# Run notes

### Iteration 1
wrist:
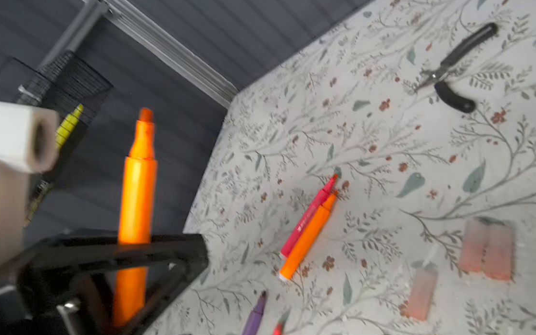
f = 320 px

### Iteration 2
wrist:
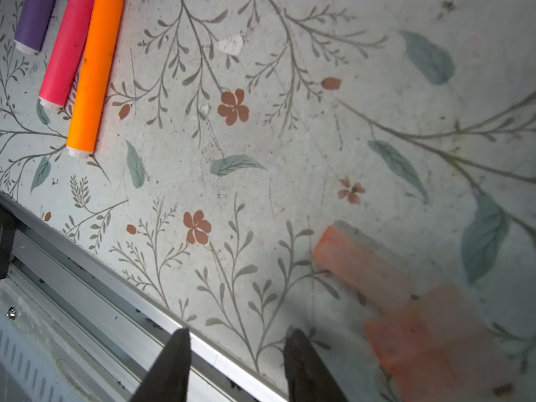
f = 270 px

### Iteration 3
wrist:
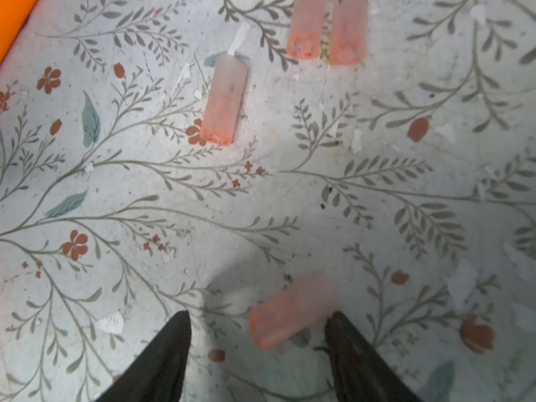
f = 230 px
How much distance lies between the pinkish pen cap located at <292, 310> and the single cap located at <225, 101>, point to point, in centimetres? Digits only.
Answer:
9.4
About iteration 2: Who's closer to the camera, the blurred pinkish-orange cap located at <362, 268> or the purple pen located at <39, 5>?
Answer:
blurred pinkish-orange cap
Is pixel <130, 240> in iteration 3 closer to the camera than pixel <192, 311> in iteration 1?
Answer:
yep
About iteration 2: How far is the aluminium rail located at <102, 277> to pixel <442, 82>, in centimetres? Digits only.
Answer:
20.9
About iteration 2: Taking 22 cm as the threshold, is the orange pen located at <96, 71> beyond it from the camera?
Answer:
nope
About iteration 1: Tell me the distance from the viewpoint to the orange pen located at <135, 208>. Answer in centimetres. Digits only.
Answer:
18.0
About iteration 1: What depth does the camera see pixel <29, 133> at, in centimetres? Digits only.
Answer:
16.3
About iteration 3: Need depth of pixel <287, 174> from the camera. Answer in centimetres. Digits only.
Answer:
10.6
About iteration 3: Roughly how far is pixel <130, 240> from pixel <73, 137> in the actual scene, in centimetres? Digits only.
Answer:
6.7
